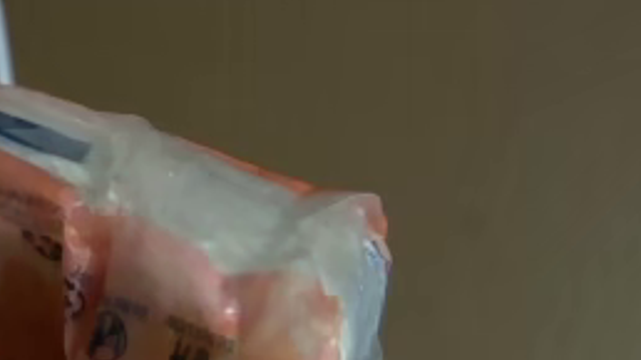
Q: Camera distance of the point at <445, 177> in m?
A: About 0.227 m.
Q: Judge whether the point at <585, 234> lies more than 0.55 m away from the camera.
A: Nope.
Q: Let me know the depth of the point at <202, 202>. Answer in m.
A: It's about 0.088 m away.
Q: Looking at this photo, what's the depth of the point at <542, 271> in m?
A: I'd say 0.242 m.
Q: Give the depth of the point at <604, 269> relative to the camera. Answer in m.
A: The camera is 0.243 m from the point at <604, 269>.
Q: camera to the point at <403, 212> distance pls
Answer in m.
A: Looks like 0.230 m.
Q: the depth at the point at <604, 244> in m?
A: Around 0.239 m.
